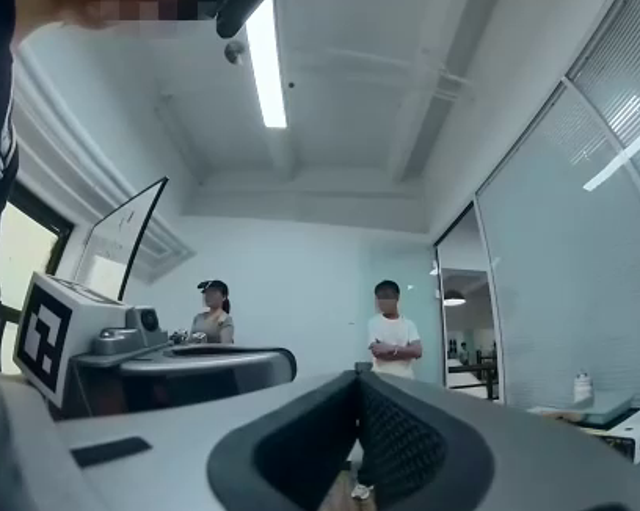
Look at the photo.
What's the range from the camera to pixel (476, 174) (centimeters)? 169.3 centimeters
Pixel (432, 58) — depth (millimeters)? 1577 millimeters
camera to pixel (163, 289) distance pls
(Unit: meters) 2.752 meters
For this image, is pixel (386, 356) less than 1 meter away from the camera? no
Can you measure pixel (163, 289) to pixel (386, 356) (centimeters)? 268.8 centimeters
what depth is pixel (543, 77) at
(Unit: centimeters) 82.4 centimeters
